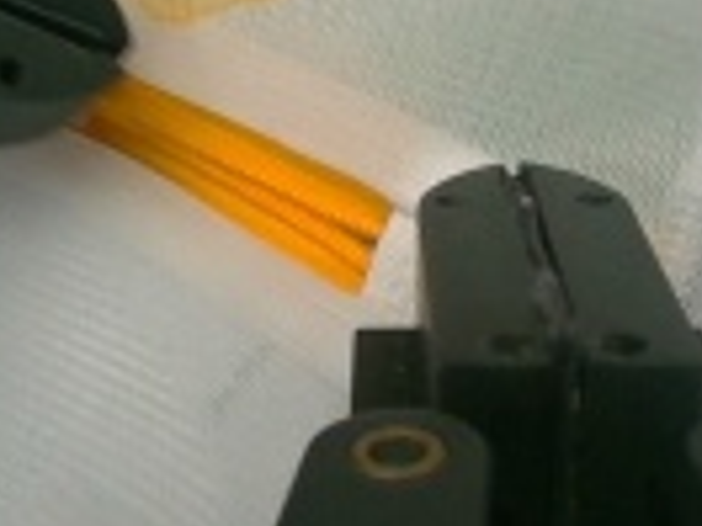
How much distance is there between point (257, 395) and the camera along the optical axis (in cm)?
10.8

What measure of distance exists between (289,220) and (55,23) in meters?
0.032

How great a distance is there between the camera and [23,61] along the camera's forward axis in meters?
0.116

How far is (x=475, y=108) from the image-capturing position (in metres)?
0.108

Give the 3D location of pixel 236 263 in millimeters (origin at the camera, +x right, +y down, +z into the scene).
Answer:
(-11, 0, 116)

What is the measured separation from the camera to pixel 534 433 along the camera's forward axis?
71 millimetres

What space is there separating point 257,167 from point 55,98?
2.2cm

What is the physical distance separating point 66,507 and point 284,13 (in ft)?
0.184

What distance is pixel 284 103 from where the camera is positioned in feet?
0.389

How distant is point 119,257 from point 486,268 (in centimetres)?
6.3

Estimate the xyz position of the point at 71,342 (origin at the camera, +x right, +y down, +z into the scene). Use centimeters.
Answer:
(-3.0, 0.9, 12.9)

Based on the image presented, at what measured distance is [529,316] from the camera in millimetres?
73

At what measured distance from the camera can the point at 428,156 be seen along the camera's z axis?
0.109 metres

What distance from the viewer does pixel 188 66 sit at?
0.416ft

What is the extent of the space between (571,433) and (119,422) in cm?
6.6

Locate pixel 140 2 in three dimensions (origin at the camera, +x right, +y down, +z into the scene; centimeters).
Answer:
(-2.4, -3.0, 13.3)

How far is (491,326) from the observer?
0.072 meters

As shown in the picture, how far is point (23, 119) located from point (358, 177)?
3.6 centimetres
